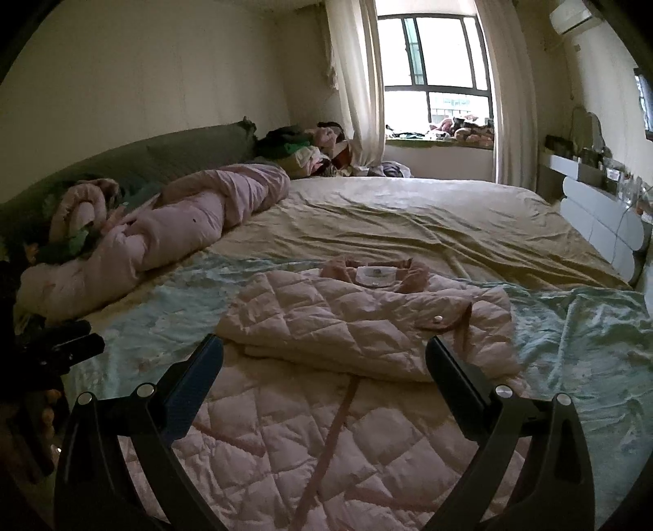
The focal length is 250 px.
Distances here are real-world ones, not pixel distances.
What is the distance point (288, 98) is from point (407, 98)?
1.479m

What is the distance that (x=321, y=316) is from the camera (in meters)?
0.374

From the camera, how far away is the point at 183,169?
1.358 meters

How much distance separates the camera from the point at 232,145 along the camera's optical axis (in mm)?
1726

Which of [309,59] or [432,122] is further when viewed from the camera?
[432,122]

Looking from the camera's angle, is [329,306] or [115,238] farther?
[115,238]

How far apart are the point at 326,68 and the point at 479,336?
9.816 feet

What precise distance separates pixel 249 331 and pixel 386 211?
0.725 metres

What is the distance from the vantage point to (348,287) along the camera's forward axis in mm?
432

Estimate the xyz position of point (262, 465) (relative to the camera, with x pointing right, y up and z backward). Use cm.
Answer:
(-6.9, -21.5, -20.7)

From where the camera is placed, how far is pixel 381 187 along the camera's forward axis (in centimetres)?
133.3

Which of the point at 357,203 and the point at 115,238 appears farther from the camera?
the point at 357,203

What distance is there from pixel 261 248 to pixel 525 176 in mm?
2581

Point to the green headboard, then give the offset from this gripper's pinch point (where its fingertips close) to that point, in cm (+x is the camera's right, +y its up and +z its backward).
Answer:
[163,155], offset (-102.3, 75.3, -110.0)

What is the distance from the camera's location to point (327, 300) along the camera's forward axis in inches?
16.25

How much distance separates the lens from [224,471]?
19.1cm

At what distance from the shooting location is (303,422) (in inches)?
10.40

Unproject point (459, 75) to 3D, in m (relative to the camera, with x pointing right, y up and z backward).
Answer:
(1.668, 2.397, -2.074)
